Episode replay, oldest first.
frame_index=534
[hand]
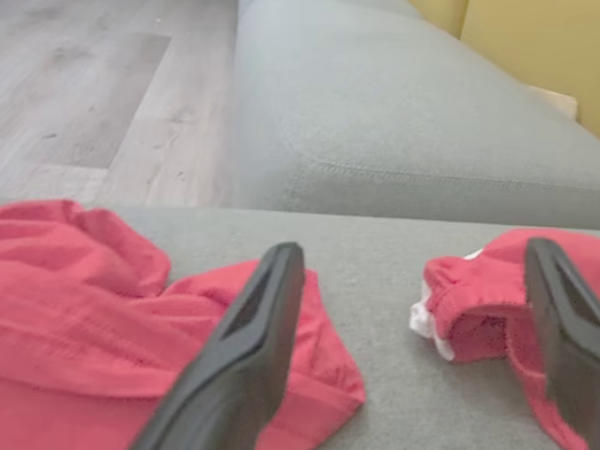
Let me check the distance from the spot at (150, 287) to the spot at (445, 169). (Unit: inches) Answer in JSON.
{"value_in": 17.4}

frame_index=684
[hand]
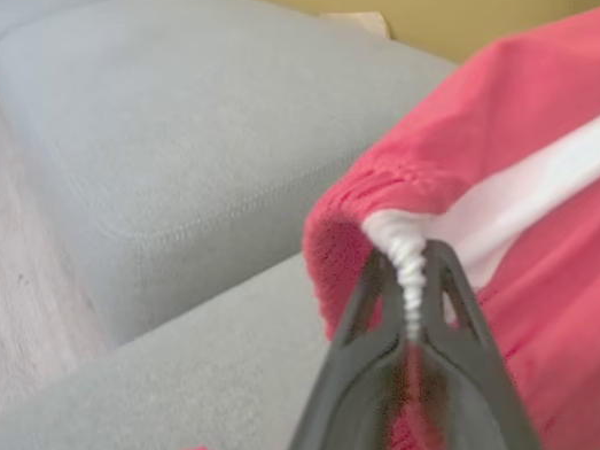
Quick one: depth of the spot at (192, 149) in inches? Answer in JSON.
{"value_in": 26.4}

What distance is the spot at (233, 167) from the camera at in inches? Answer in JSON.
{"value_in": 25.0}

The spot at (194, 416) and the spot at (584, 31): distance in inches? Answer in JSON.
{"value_in": 11.5}

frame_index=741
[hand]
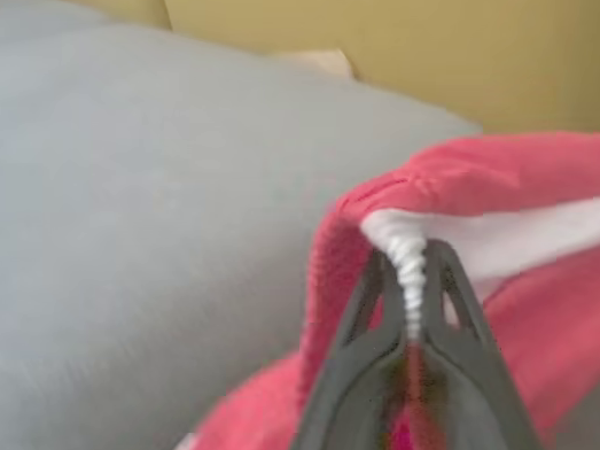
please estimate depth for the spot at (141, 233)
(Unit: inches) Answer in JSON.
{"value_in": 19.5}

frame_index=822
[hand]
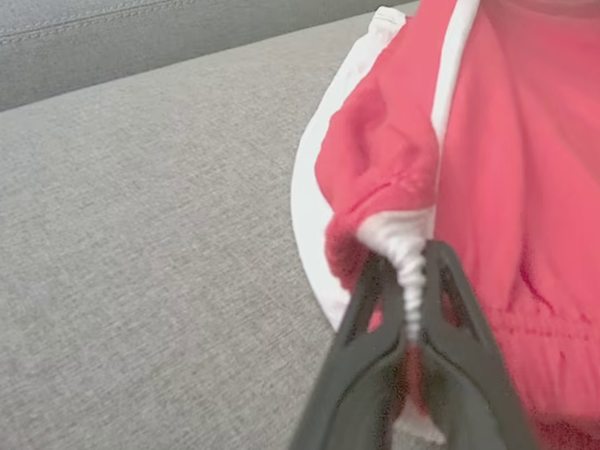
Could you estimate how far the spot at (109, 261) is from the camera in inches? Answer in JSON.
{"value_in": 8.3}

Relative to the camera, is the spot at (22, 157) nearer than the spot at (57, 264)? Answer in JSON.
{"value": false}

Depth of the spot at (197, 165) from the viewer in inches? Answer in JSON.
{"value_in": 10.0}

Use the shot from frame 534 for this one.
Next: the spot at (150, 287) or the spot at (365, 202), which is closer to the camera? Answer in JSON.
{"value": "spot at (150, 287)"}

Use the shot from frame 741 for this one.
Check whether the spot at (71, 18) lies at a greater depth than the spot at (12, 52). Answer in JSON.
{"value": true}

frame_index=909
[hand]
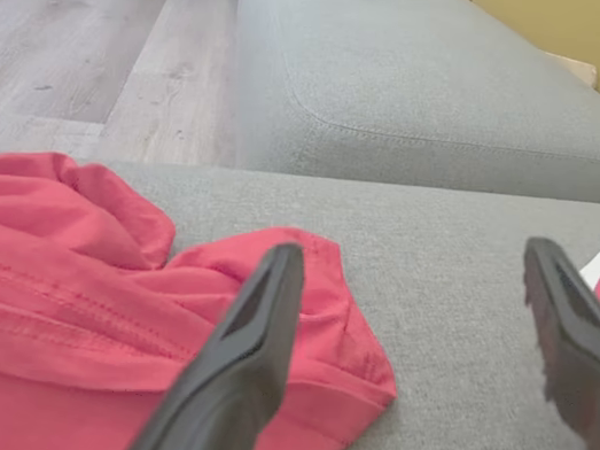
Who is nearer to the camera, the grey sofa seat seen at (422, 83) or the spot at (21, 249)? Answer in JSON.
{"value": "spot at (21, 249)"}

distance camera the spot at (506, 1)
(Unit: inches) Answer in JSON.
{"value_in": 52.3}

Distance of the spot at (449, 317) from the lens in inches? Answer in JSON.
{"value_in": 11.2}

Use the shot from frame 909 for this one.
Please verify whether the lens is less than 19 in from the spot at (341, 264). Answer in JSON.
{"value": true}

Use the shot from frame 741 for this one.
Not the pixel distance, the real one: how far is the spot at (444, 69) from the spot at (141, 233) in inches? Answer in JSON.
{"value_in": 17.2}

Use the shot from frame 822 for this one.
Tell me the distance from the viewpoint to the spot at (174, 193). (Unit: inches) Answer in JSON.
{"value_in": 9.4}

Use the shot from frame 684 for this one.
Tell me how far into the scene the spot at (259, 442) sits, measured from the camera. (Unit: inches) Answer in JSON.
{"value_in": 12.2}

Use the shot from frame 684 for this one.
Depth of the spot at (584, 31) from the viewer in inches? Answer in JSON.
{"value_in": 5.3}

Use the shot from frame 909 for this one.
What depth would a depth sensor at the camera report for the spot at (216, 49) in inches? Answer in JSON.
{"value_in": 67.6}

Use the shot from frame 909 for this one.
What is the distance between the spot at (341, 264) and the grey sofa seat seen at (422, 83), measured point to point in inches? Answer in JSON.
{"value_in": 17.3}

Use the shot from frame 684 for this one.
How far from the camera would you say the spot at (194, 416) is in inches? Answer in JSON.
{"value_in": 13.4}

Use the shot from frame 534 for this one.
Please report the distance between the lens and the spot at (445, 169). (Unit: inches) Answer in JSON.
{"value_in": 25.7}

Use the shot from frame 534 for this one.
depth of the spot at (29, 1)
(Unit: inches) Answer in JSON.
{"value_in": 95.3}

